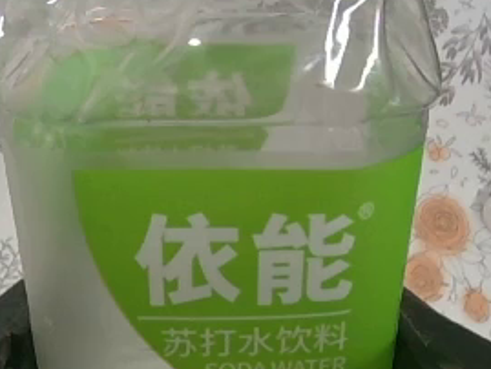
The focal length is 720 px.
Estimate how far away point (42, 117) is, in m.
0.083
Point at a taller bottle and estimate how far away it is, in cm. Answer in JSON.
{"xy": [210, 66], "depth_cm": 8.0}
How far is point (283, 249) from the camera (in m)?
0.084
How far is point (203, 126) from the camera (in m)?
0.080
